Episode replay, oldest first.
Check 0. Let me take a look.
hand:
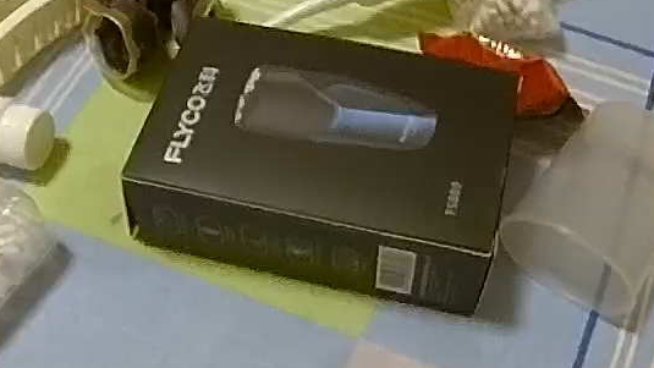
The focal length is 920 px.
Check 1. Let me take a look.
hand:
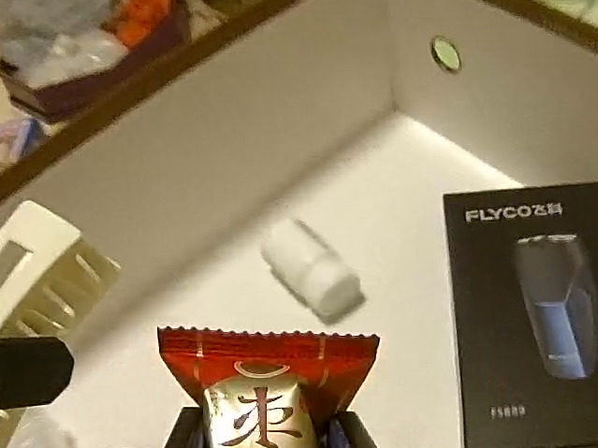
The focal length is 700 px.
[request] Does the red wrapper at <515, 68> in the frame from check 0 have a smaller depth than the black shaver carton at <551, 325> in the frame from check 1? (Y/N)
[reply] N.
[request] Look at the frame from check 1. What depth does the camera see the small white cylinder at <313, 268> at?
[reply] 30.7 cm.
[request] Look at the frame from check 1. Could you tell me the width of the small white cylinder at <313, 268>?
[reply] 2.8 cm.
